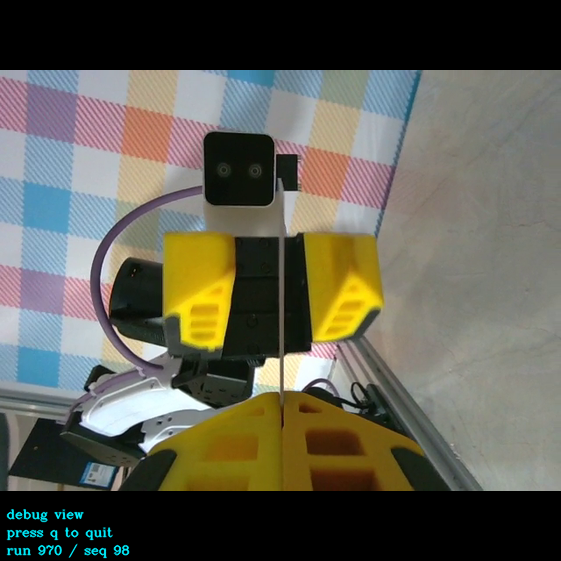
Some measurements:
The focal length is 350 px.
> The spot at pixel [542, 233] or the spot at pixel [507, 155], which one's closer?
The spot at pixel [542, 233].
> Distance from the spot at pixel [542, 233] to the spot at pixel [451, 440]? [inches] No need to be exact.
About 9 inches.
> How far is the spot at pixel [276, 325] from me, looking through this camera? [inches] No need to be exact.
About 8 inches.
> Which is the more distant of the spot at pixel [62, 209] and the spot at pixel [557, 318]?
The spot at pixel [62, 209].
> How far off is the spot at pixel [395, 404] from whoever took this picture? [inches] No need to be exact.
About 18 inches.
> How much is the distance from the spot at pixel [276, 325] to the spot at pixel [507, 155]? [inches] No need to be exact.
About 12 inches.
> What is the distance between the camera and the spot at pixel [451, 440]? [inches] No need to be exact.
About 14 inches.
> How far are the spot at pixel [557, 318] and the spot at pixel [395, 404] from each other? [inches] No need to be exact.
About 10 inches.
